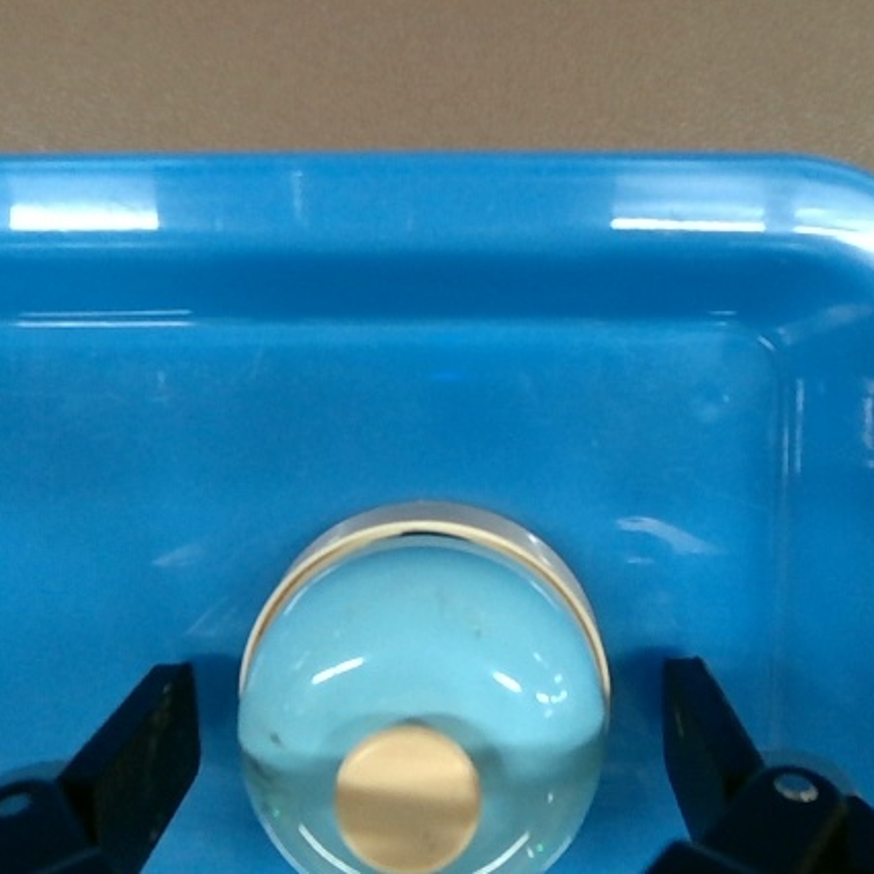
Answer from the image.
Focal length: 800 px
### Report the depth value at the shiny domed bell at (426, 649). Use centimeters. Roughly is fine.
Around 11 centimetres.

### Up or down from the gripper's aim in the wrist cam: how far to the shiny domed bell at (426, 649), in centimeters? Roughly is fine.
Up: 3 centimetres.

